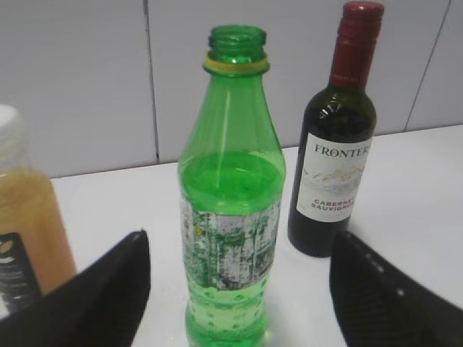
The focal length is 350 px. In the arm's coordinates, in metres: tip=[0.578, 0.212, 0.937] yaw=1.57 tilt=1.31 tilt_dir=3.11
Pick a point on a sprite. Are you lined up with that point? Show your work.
Sprite: at (230, 210)
Where the gripper would land if lowered straight down: below the picture
Error right in the picture ≈ -0.001 m
Error up in the picture ≈ 0.059 m
Picture right, in the arm's axes = (cos(yaw), sin(yaw)) = (cos(1.57), sin(1.57)) = (0.001, 1.000)
Picture up, in the arm's axes = (-sin(yaw), cos(yaw)) = (-1.000, 0.001)
Move = error right · picture right + error up · picture up = -0.001 · (0.001, 1.000) + 0.059 · (-1.000, 0.001) = (-0.059, -0.001) m
Goal = tip + move = (0.578, 0.212) + (-0.059, -0.001) = (0.519, 0.211) m
Length of the move = √((-0.059)² + (-0.001)²) = 0.059 m
Lined up (within 0.02 m)? 0.059 ≥ 0.02, so no
